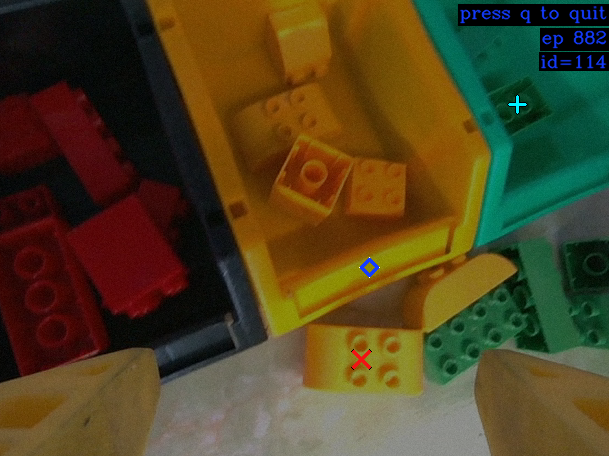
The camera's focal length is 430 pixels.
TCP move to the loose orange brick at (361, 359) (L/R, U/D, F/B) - 1 inch right, 4 inches down and 3 inches forward.
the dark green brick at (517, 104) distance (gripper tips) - 10 inches.
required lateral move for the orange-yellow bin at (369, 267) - Right.
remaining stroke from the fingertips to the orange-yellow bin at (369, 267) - 4 inches.
